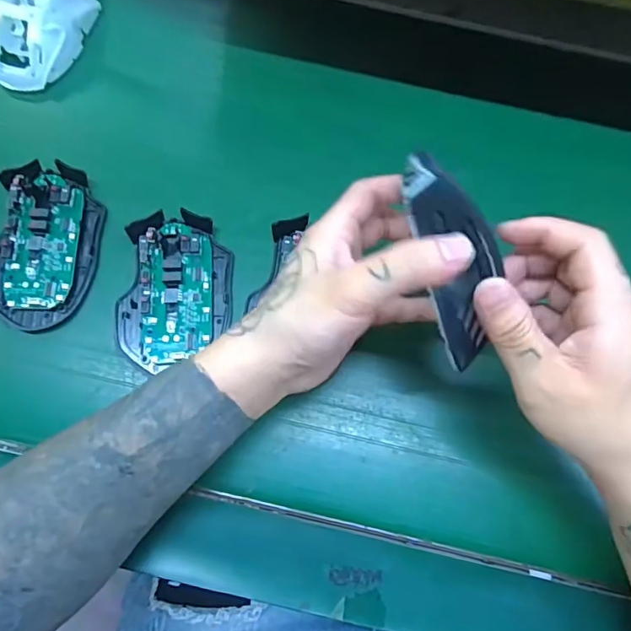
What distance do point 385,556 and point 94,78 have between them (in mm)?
410

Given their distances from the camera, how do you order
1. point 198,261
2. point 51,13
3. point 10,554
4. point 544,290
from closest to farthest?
point 10,554, point 544,290, point 198,261, point 51,13

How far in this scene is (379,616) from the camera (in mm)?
276

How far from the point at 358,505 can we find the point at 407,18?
39.3 cm

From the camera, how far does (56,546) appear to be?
22.5cm

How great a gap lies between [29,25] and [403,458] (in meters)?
0.406

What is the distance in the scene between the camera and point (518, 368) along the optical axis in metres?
0.225

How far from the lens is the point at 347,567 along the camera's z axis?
11.19 inches

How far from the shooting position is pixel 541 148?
15.22 inches

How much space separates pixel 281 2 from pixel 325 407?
0.328m

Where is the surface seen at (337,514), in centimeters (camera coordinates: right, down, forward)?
(1.4, 12.8, 30.0)

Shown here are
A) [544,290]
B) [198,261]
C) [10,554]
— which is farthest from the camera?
[198,261]

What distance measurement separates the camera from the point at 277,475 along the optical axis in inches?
11.86

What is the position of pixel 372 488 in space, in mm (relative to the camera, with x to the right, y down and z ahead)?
(37, 112, 302)

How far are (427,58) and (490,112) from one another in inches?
4.26

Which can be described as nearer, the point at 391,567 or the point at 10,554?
the point at 10,554

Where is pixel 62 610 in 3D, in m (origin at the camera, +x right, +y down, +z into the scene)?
(-0.130, 0.152, 0.237)

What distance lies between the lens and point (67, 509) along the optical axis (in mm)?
227

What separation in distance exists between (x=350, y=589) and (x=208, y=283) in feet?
0.709

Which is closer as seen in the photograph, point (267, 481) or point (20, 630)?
point (20, 630)

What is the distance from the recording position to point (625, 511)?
228 millimetres

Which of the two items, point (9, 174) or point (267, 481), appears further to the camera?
point (9, 174)

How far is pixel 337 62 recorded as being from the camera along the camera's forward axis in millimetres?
450
